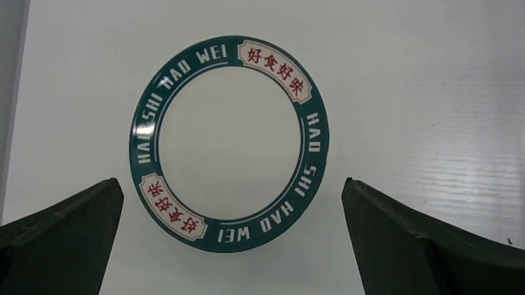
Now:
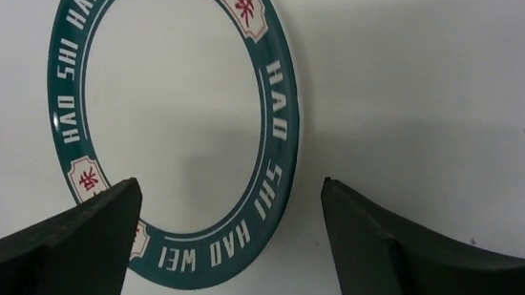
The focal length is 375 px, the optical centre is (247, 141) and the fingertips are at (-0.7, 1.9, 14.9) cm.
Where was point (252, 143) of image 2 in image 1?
[293, 157]
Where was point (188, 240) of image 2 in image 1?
[241, 221]
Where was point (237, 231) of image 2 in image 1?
[282, 208]
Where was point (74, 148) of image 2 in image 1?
[146, 167]
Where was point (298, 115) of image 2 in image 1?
[328, 139]
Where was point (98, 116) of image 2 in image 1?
[170, 146]
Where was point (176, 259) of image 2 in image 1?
[232, 235]
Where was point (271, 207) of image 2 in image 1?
[308, 189]
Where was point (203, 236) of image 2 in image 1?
[254, 217]
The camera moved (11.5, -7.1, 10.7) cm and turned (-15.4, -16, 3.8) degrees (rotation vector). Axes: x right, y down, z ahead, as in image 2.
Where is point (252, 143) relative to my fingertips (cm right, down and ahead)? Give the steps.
In image 1: (293, 157)
Lens distortion: small
Corrected for the turn = (293, 157) rotated by (15.4, 16, -3.8) degrees = (407, 44)
Parallax in x = 407 - 252 = 155 px
Pixels from centre = 407 - 247 = 160 px
Depth = (focal length * move right - pixels from centre * move ahead) / parallax = (375 * 11.5 - 160 * 10.7) / 155 = (4312.5 - 1712) / 155 = 2600.5 / 155 = 16.8 cm
Right of the camera = (x - centre x) * depth / focal length = (252 - 247) * 16.8 / 375 = 0.2 cm
Down from the camera = (y - centre y) * depth / focal length = (143 - 141) * 16.8 / 375 = 0.1 cm
From the fingertips = (right, down, depth) - fingertips = (0.2, 0.1, 16.8) - (-0.7, 1.9, 14.9) = (0.9, -1.8, 1.9) cm
Between the fingers? no
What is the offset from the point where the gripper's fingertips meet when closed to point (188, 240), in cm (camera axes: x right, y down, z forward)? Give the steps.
In image 1: (241, 221)
Lens distortion: small
Corrected for the turn = (241, 221) rotated by (15.4, 16, -3.8) degrees = (350, 116)
Parallax in x = 350 - 188 = 162 px
Pixels from centre = 350 - 247 = 103 px
Depth = (focal length * move right - pixels from centre * move ahead) / parallax = (375 * 11.5 - 103 * 10.7) / 162 = (4312.5 - 1102.1) / 162 = 3210.4 / 162 = 19.8 cm
Right of the camera = (x - centre x) * depth / focal length = (188 - 247) * 19.8 / 375 = -3.1 cm
Down from the camera = (y - centre y) * depth / focal length = (240 - 141) * 19.8 / 375 = 5.2 cm
From the fingertips = (right, down, depth) - fingertips = (-3.1, 5.2, 19.8) - (-0.7, 1.9, 14.9) = (-2.4, 3.3, 4.9) cm
Between the fingers? no
